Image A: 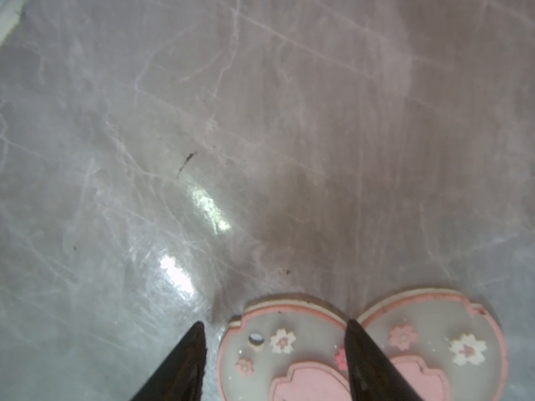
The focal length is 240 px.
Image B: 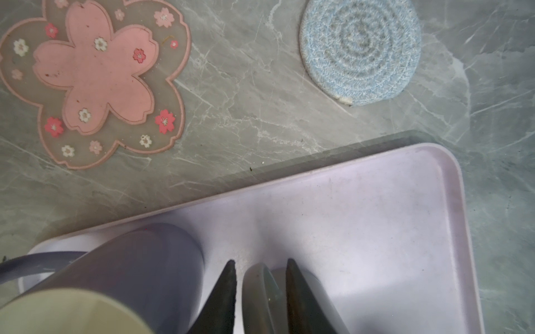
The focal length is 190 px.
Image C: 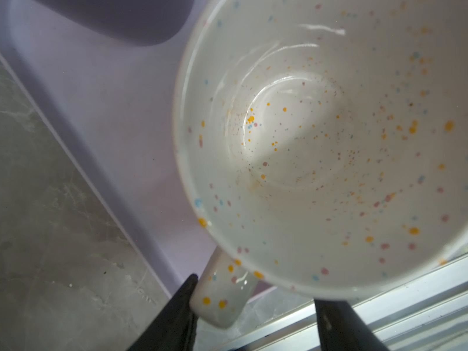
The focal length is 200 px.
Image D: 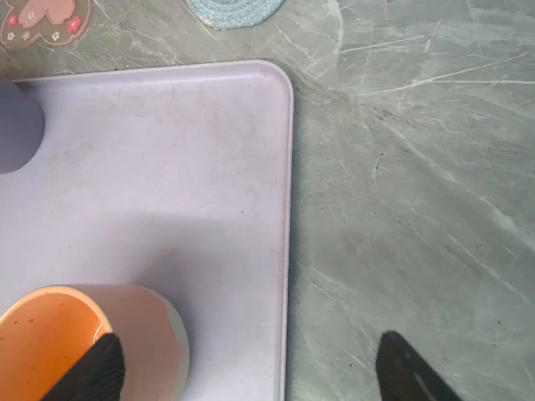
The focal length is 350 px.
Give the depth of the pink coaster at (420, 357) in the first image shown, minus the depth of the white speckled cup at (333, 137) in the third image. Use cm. -3.0
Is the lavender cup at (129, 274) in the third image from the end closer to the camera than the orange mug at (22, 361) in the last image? Yes.
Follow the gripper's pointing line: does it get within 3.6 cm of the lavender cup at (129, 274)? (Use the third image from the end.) No.
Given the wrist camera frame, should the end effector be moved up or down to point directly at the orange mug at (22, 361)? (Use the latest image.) down
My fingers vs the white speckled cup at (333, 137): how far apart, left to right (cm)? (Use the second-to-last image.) 5.2 to the right
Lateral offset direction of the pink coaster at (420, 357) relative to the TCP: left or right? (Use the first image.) right
